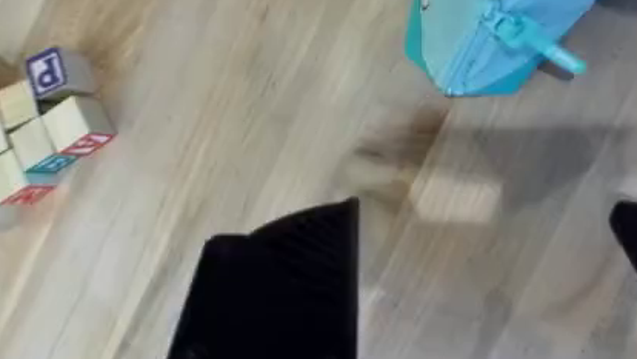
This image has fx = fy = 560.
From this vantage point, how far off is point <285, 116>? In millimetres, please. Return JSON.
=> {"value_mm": 387}
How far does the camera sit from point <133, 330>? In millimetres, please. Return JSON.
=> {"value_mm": 417}
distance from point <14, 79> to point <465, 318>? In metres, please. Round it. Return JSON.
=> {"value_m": 0.38}
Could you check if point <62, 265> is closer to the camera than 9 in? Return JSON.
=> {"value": false}
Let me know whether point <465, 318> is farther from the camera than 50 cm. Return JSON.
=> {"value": false}
